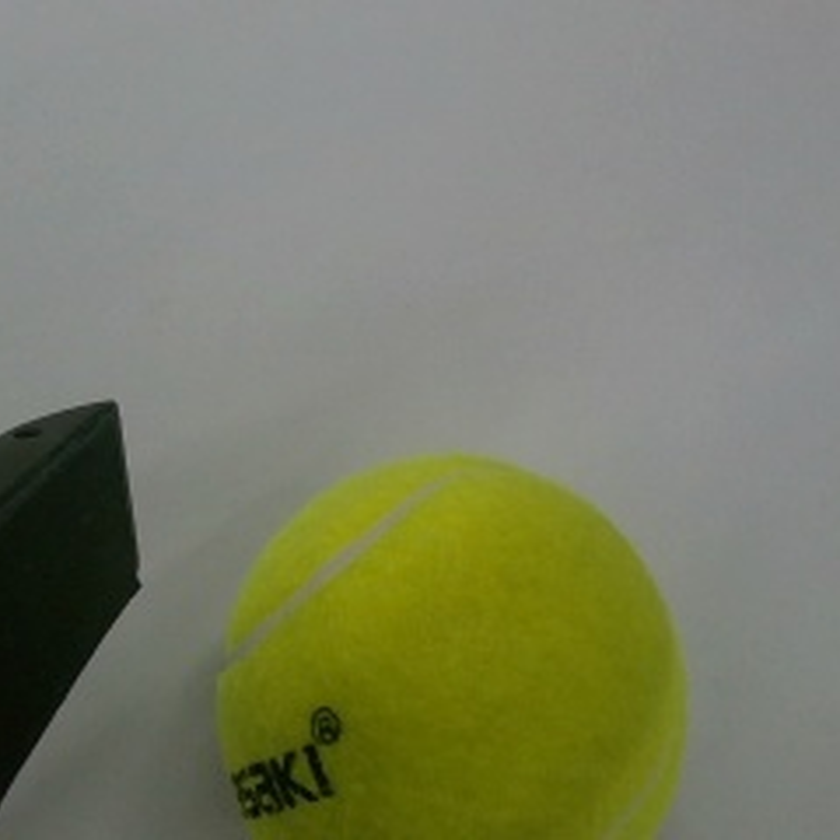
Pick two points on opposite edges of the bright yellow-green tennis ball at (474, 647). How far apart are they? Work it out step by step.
Real size: about 5.7 cm
Opposite edges: (229, 647), (677, 647)
Size in the image = 677 - 229 = 448 px
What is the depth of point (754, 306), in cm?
19.7
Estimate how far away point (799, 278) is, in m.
0.204
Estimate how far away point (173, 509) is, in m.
0.143
